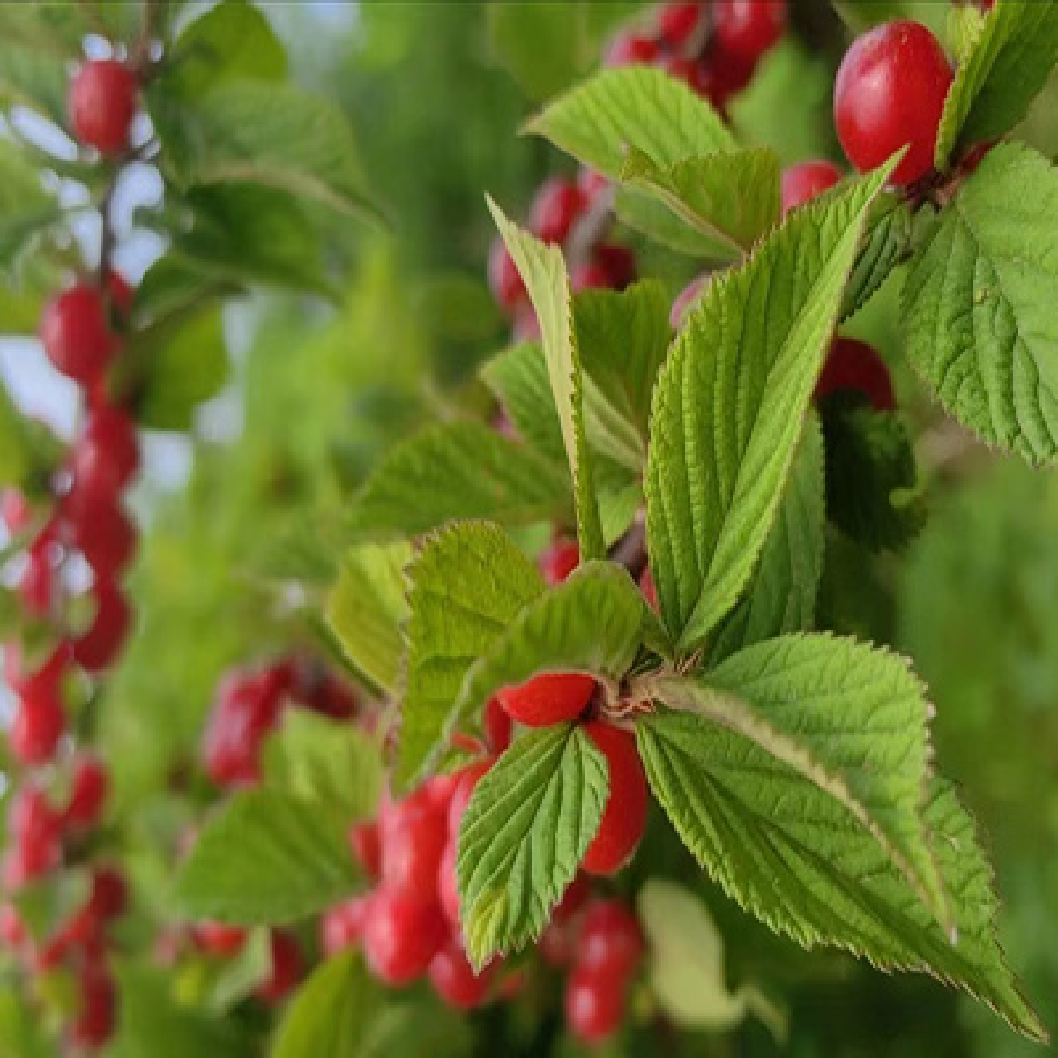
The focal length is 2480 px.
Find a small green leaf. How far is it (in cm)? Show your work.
Pixel: (741, 408)
Endpoints: (667, 625), (879, 170)
Apparent span = sqrt((879 - 667)^2 + (625 - 170)^2) = 502 px
Actual span: about 4.1 cm
Depth = focal length * actual span / apparent span = 2480 * 4.1 / 502 = 20.3 cm
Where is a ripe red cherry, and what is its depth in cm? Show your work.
Pixel: (892, 99)
Endpoints: (892, 181), (900, 22)
Apparent span = sqrt((900 - 892)^2 + (181 - 22)^2) = 159 px
Actual span: about 1.4 cm
Depth = focal length * actual span / apparent span = 2480 * 1.4 / 159 = 21.8 cm
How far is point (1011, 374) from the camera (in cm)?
21.4
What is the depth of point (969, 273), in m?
0.219
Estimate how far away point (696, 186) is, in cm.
22.1
